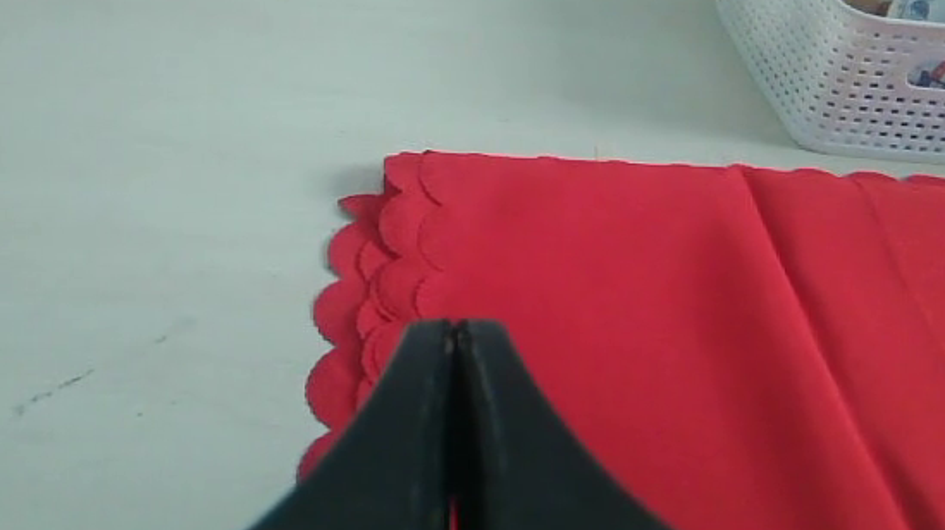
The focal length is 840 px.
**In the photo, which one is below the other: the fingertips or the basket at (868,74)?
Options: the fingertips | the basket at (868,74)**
the fingertips

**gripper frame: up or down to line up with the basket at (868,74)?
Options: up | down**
down

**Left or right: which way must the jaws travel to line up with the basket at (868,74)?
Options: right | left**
right

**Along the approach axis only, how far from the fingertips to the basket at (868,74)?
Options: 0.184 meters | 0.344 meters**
0.344 meters

